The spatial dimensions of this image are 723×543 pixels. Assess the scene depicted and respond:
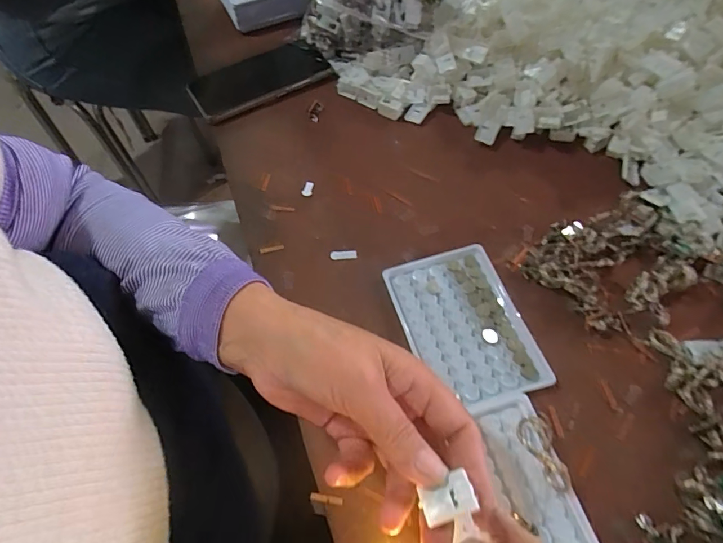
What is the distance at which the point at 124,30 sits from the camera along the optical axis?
0.924 meters

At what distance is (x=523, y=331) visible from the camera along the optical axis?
1.171 feet

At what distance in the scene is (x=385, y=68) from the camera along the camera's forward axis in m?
0.504

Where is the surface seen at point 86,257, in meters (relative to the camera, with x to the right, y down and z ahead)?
(-0.191, -0.010, 0.286)

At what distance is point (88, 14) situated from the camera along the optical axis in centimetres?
86.1

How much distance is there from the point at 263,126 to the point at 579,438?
0.424 metres

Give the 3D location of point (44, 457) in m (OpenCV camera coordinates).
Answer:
(-0.141, 0.082, 0.186)

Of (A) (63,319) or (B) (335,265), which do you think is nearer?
(A) (63,319)

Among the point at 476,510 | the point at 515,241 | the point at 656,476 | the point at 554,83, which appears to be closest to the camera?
the point at 476,510

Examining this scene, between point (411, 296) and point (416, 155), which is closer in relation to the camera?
point (411, 296)

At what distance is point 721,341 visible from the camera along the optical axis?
0.351 meters

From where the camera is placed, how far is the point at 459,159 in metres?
0.453

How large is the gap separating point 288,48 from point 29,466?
526 mm

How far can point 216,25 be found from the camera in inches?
22.79

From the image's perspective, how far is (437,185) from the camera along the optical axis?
43.6 cm

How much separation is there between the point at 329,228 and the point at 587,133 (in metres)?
0.296

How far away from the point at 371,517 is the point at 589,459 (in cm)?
16.0

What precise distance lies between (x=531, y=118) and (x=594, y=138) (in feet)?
0.244

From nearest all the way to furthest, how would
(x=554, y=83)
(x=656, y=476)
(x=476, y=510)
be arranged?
(x=476, y=510) → (x=656, y=476) → (x=554, y=83)

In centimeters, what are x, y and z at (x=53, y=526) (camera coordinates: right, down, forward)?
(-13.2, 10.9, 18.1)

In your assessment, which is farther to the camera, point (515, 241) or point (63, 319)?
point (515, 241)

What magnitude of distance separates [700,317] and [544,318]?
5.07 inches

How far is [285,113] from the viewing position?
489 mm
